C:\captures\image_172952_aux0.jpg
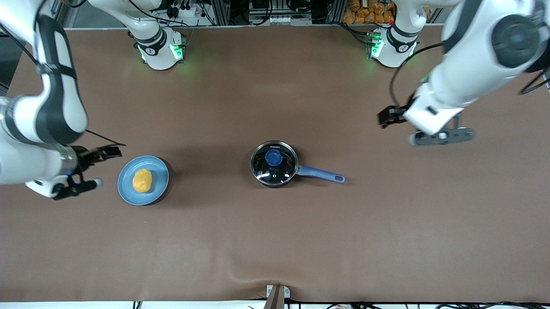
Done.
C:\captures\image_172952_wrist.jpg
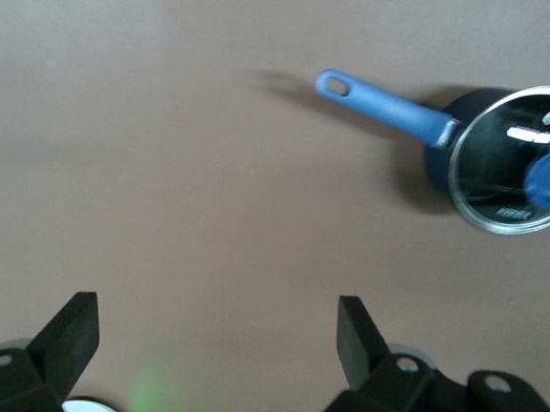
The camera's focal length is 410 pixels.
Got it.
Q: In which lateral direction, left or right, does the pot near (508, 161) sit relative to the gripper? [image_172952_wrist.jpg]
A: right
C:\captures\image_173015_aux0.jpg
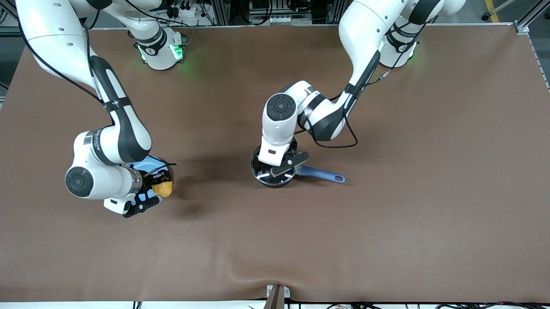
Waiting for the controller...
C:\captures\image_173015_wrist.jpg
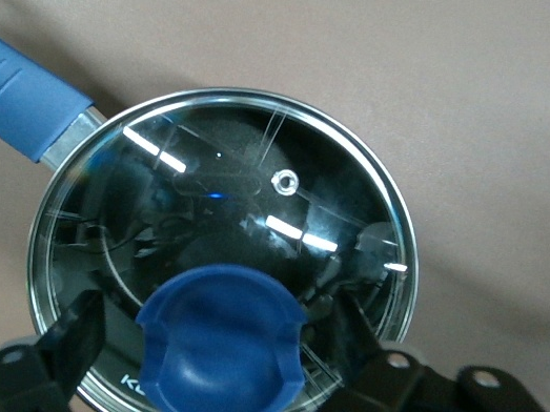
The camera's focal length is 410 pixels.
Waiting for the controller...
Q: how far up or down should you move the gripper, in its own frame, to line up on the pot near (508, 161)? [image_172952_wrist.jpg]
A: up by 41 mm
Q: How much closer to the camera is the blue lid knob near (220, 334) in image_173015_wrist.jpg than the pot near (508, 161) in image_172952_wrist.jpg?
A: 310 mm
